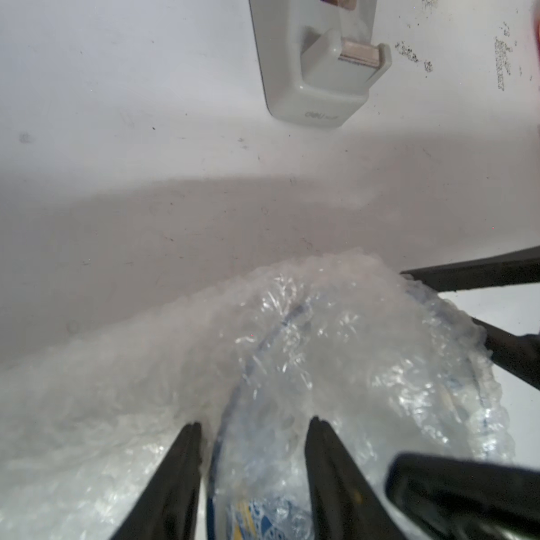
- the grey tape dispenser separation from fingertips: 0.138 meters.
